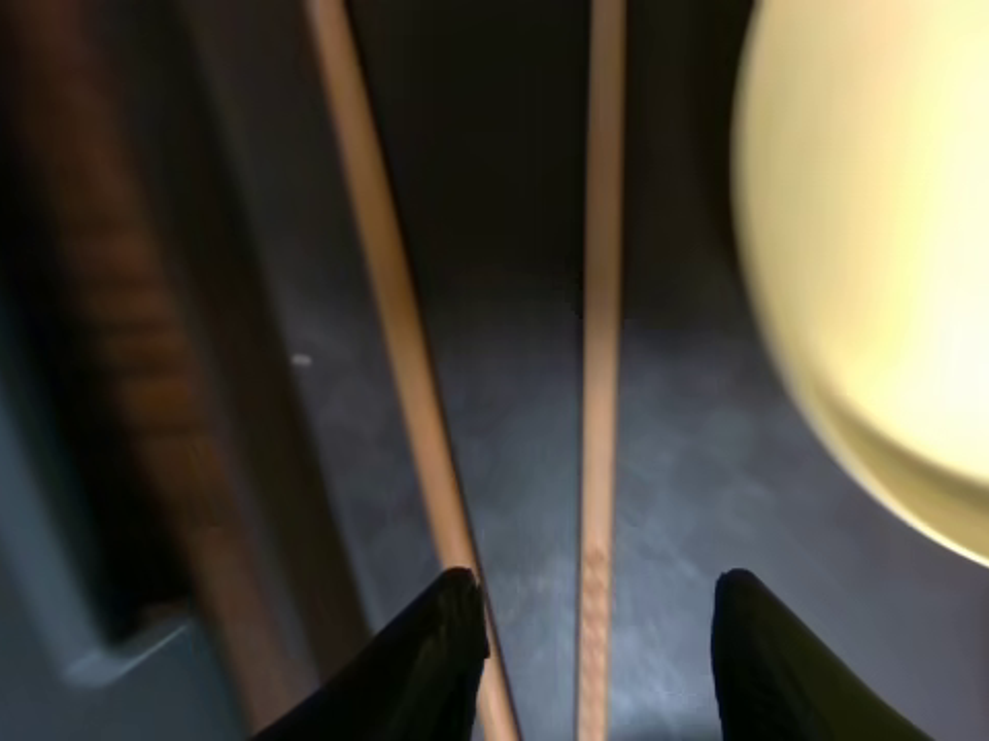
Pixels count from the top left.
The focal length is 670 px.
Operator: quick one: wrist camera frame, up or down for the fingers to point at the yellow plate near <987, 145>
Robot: The gripper should go up.
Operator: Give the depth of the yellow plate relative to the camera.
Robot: Approximately 147 millimetres.
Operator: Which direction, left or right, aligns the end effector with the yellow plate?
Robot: From what I can see, right.
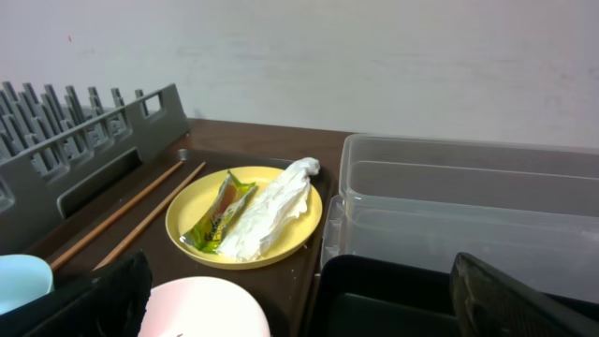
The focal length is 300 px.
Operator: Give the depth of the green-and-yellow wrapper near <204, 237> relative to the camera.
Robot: Approximately 339 millimetres.
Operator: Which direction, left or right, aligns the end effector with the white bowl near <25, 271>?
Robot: From what I can see, left.
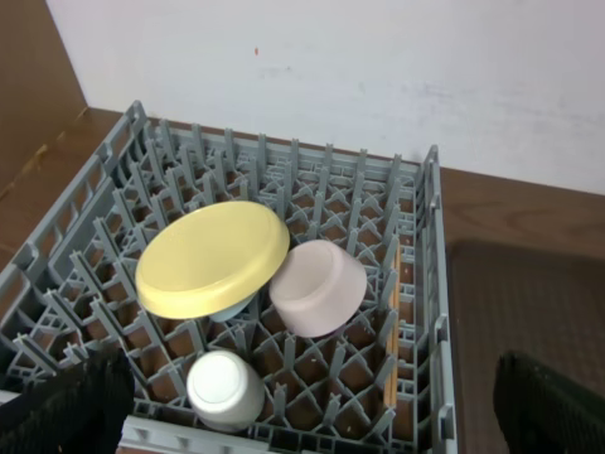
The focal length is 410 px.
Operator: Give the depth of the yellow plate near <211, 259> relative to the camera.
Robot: Approximately 441 millimetres.
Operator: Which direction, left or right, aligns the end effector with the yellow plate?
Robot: From what I can see, left.
